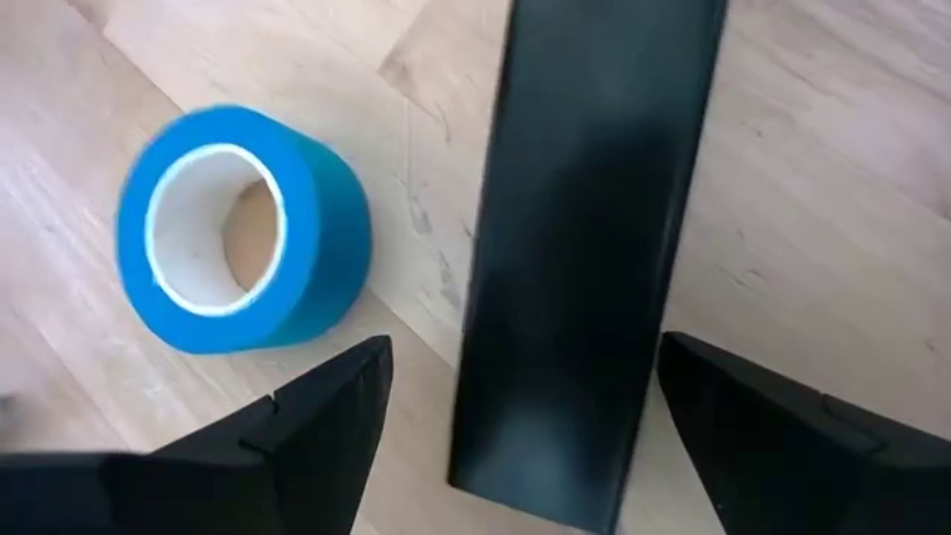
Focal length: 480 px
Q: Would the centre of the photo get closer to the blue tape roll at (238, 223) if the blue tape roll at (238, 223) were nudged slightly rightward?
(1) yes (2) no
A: (1)
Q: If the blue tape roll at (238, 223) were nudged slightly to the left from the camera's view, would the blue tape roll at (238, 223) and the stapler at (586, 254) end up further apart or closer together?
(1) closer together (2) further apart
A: (2)
